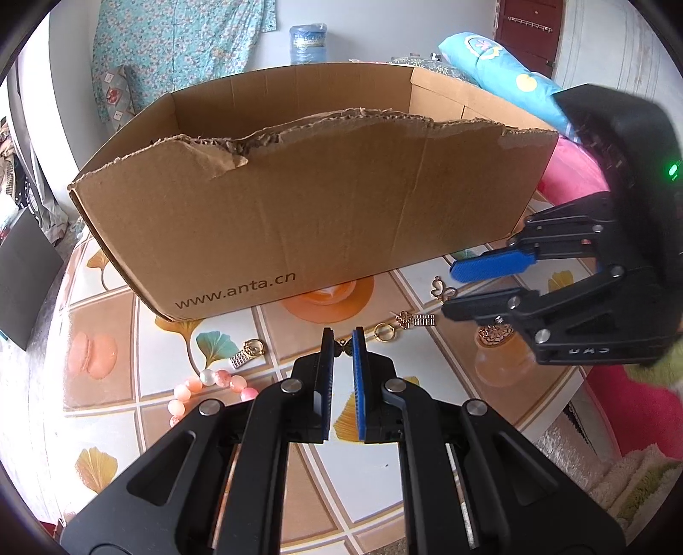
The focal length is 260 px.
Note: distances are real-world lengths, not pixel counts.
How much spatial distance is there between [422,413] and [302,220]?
95mm

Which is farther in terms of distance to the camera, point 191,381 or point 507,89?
point 507,89

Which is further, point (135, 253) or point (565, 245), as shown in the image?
point (565, 245)

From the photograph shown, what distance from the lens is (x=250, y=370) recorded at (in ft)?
0.441

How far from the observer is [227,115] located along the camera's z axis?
235 millimetres

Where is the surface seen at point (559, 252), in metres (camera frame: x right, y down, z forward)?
(0.135, -0.012, 0.123)

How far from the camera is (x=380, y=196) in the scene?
12.5 cm

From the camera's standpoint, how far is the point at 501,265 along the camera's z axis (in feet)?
0.484

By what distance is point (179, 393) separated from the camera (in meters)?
0.118

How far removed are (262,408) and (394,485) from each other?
0.087m

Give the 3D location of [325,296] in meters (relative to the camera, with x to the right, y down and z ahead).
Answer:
(-0.012, 0.016, 0.168)

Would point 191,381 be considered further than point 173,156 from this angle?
Yes

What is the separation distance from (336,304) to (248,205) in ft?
0.283

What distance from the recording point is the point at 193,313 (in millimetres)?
144

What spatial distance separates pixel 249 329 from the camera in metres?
0.151

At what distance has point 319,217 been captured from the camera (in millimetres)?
123

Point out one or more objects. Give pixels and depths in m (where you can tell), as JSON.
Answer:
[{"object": "tiled-pattern tabletop", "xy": [107, 299]}, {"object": "pink bead bracelet", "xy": [203, 381]}, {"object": "small butterfly charm", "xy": [342, 348], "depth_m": 0.139}]

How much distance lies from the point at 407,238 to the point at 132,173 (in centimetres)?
15.1
